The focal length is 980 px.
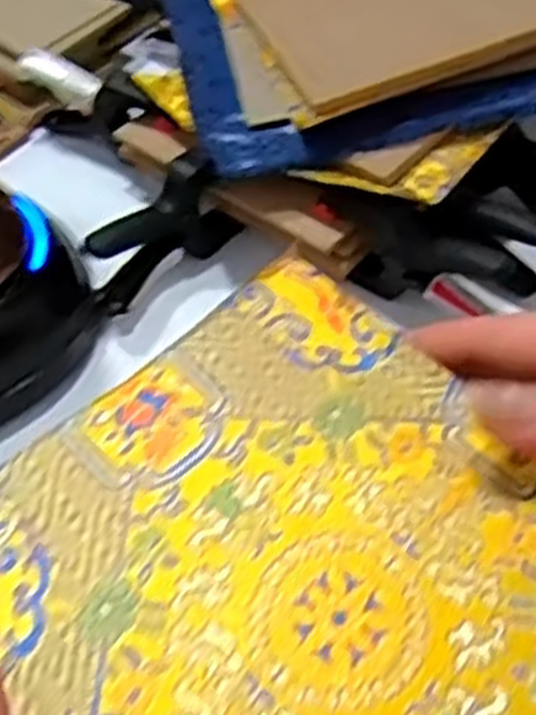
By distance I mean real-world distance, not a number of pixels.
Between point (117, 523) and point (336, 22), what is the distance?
450mm

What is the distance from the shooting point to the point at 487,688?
8.92 inches

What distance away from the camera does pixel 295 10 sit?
0.602 metres

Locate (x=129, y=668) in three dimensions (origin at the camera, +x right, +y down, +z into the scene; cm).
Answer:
(-3.1, 7.0, 23.3)

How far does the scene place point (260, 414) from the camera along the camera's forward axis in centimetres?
27.3

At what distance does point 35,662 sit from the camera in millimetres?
234

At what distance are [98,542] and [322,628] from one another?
2.36 inches

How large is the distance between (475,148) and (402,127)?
0.039m

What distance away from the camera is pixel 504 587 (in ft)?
0.788

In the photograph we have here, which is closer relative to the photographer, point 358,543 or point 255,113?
point 358,543

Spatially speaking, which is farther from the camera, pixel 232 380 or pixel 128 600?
pixel 232 380

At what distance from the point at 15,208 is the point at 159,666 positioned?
0.331 metres

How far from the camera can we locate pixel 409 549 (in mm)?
248

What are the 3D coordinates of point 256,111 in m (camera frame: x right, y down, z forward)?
(-0.006, -0.133, 0.519)

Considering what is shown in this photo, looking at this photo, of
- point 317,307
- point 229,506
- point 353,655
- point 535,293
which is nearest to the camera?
point 353,655

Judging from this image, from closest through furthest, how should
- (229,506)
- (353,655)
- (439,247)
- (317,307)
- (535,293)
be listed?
(353,655) → (229,506) → (317,307) → (439,247) → (535,293)

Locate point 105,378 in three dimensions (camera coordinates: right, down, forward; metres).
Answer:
(-0.084, 0.010, 0.510)

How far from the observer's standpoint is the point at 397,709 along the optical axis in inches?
8.88

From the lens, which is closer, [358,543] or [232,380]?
[358,543]

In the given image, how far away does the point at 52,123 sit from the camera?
2.044ft

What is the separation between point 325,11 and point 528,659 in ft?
1.568

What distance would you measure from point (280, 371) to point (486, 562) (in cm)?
7.7

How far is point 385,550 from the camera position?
0.248 m
